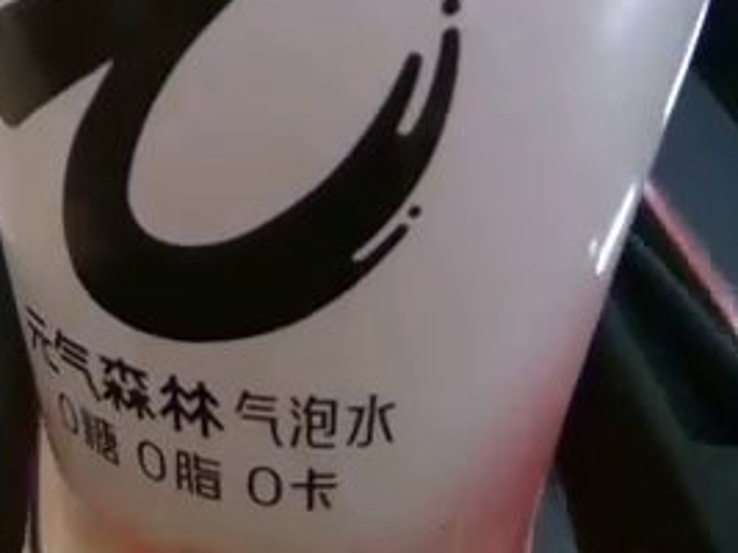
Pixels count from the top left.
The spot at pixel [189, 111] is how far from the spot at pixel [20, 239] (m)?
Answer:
0.023 meters.
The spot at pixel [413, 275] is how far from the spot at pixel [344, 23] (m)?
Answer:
0.020 meters.
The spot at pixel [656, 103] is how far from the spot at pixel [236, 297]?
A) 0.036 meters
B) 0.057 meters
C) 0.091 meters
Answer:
A
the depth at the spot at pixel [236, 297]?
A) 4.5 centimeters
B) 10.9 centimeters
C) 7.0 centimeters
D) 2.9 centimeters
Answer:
C
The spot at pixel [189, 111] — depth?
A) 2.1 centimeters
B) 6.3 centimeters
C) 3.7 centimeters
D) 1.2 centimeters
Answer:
B
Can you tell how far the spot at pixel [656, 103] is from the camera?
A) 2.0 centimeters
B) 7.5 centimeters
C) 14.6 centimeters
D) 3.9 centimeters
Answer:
B
